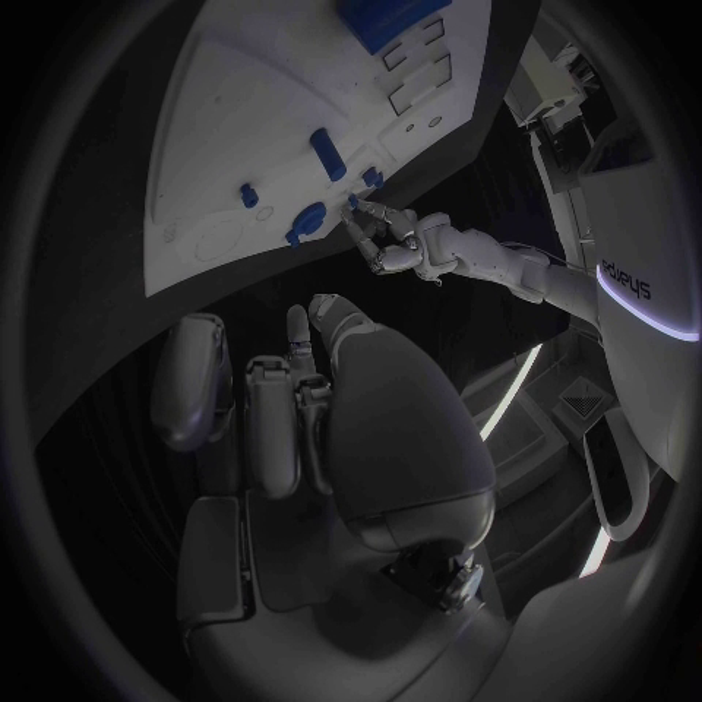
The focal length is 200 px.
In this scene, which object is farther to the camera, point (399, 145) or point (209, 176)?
point (399, 145)

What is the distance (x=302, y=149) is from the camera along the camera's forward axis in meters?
0.138

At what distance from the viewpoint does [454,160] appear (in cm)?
40.1

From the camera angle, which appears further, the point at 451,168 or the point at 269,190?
the point at 451,168

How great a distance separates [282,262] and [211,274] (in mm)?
200

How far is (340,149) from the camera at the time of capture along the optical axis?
0.182m

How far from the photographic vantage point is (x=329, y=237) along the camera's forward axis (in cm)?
48.2

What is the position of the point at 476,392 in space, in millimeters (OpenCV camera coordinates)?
(1721, 449, 2247)

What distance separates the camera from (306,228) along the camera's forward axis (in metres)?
0.293

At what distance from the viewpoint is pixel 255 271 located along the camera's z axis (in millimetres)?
352

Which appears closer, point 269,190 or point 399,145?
point 269,190

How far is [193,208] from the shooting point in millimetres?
110

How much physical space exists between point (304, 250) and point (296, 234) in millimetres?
156

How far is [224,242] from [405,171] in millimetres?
372

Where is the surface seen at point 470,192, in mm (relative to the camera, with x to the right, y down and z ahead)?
(726, -743, 873)

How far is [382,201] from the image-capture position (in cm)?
45.3

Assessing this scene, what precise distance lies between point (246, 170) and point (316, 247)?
38.5 cm
